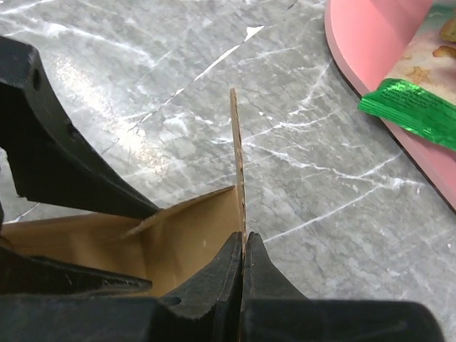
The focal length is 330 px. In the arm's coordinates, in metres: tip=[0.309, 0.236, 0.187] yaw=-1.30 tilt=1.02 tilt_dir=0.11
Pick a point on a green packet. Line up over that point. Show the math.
Green packet: pixel (451, 92)
Where the gripper would land: (207, 241)
Offset right in the picture ~ 0.213 m
Offset up in the picture ~ 0.138 m
Picture right, in the arm's axes = (cos(yaw), sin(yaw)) = (cos(-1.30), sin(-1.30)) = (0.267, -0.964)
Picture up, in the arm's axes = (-sin(yaw), cos(yaw)) = (0.964, 0.267)
Move = offset right * picture right + offset up * picture up = 0.213 * (0.267, -0.964) + 0.138 * (0.964, 0.267) = (0.190, -0.168) m
Target = tip + move = (0.309, 0.236) + (0.190, -0.168) = (0.499, 0.068) m
Distance to move = sqrt(0.190**2 + (-0.168)**2) = 0.254 m
Lined up already (within 0.02 m)? 0.254 >= 0.02, so no
